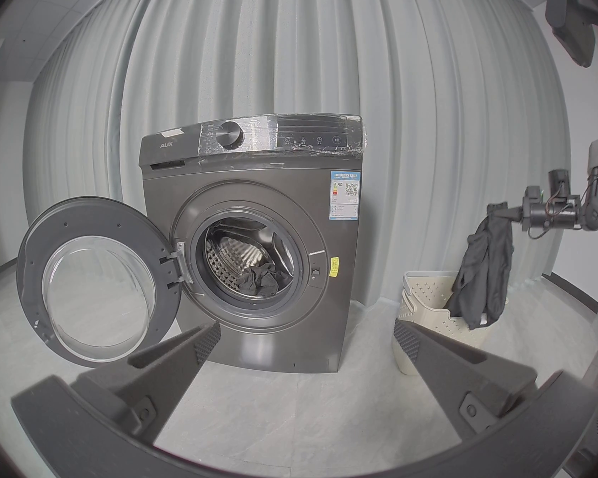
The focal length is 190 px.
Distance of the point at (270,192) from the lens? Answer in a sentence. The estimated depth of the point at (270,192) from the camera is 41.9 cm.
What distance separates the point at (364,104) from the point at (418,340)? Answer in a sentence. Going straight from the point at (364,104) to the point at (418,340) covers 97.5 cm.
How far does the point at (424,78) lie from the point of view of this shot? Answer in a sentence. The point at (424,78) appears at a camera distance of 58.2 cm.
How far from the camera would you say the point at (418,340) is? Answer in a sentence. Measured from the camera, the point at (418,340) is 7.4 cm away.
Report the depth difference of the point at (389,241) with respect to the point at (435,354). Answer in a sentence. From the camera, the point at (389,241) is more distant than the point at (435,354) by 86.7 cm.
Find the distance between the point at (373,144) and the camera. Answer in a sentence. The point at (373,144) has a depth from the camera of 75.6 cm.
